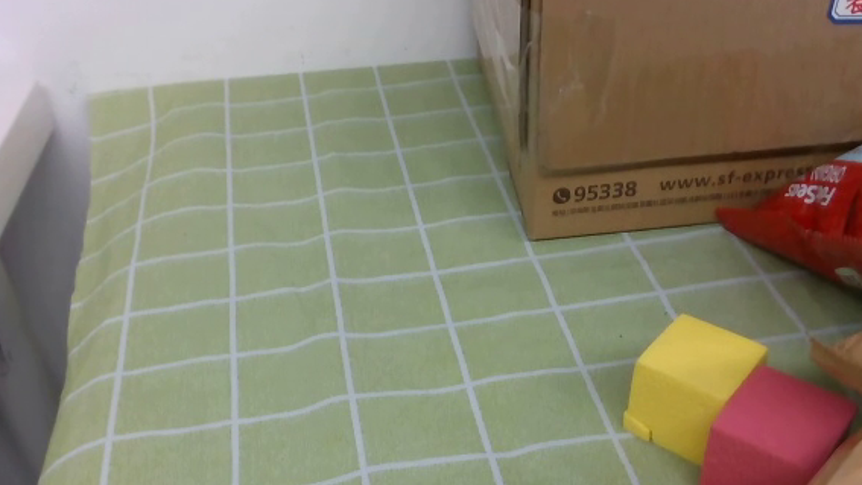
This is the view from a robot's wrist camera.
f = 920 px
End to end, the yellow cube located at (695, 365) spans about 2 inches.
